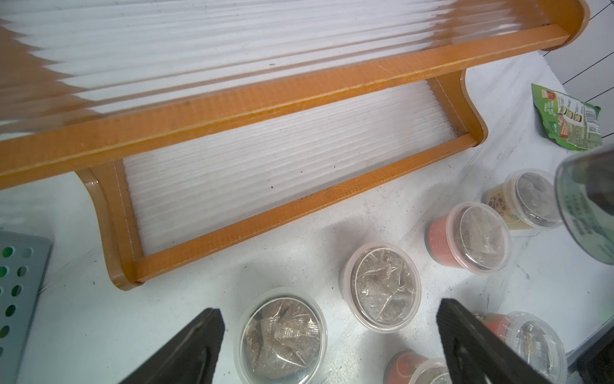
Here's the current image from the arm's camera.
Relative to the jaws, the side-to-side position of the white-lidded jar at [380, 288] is 6 centimetres right.
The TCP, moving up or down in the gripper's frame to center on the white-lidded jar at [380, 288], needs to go 9 centimetres down.
